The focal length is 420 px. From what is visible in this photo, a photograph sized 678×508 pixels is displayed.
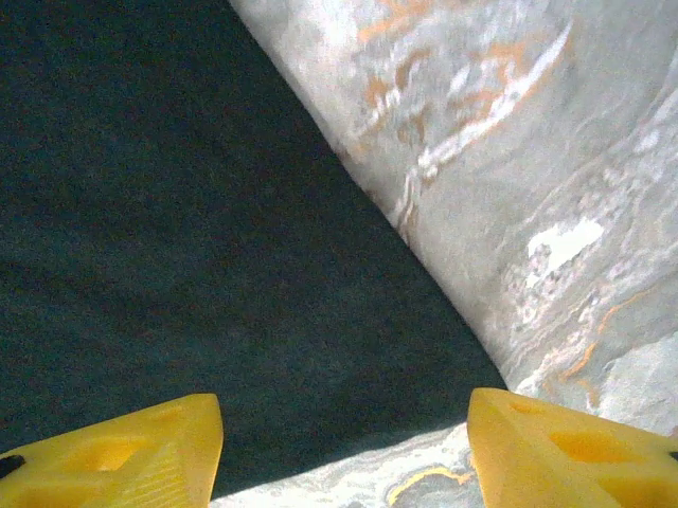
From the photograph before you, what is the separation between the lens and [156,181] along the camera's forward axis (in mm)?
108

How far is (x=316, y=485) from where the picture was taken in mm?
143

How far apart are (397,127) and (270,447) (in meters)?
0.110

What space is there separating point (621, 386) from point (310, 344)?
0.087 m

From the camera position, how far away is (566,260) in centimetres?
10.2

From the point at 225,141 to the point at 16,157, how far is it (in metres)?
0.059

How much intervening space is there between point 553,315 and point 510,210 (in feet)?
0.105

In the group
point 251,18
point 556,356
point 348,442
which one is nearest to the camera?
point 251,18

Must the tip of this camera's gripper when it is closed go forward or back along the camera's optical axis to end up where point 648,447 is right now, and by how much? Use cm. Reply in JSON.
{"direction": "back", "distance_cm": 2.9}

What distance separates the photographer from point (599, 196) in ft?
0.312

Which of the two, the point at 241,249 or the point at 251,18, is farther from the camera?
the point at 241,249

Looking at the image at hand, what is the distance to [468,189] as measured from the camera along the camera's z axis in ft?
0.325

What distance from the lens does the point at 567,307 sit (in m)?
0.106

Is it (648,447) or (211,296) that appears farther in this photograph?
(211,296)

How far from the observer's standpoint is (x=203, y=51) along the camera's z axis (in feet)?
0.313

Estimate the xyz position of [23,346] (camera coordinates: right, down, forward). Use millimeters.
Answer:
(-103, 30, 134)

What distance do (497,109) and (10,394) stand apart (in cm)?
17.7

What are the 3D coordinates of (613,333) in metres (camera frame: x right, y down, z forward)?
(0.072, 0.021, 0.107)

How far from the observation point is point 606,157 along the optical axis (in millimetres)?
92

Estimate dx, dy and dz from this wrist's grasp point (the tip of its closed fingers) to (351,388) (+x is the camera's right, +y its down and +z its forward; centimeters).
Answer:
(0.2, 0.5, 3.2)

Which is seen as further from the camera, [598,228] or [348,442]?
[348,442]

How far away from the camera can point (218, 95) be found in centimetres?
9.9

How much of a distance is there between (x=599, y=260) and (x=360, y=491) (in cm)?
10.6

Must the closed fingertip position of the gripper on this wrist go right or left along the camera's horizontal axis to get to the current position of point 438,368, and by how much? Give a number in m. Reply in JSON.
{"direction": "right", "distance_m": 0.027}

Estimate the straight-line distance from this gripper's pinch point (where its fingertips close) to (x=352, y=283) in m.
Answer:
0.033

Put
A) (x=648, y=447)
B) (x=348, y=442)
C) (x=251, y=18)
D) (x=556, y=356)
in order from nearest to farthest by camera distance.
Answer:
(x=648, y=447), (x=251, y=18), (x=556, y=356), (x=348, y=442)

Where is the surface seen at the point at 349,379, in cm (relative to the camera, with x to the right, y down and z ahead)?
(0.3, 3.7, 12.4)
